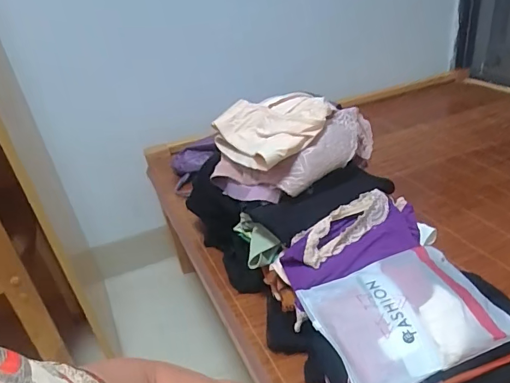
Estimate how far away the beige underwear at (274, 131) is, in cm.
71.6
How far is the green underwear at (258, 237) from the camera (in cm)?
70.5
